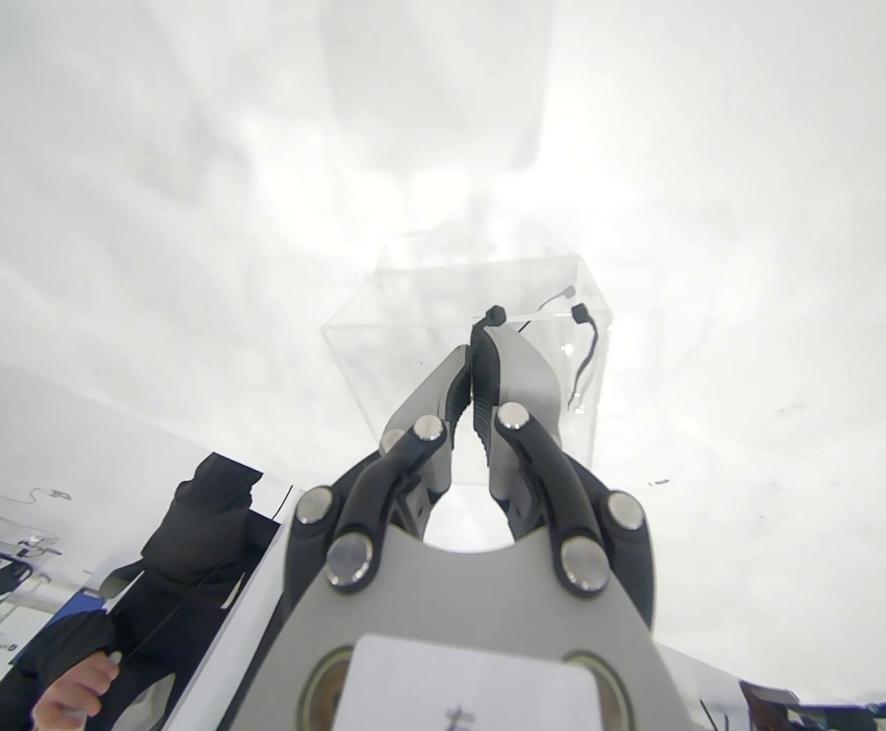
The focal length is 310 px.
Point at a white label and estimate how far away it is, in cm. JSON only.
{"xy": [401, 684], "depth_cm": 4.5}
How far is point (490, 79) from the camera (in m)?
0.096
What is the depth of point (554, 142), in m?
0.103
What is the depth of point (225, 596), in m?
0.789
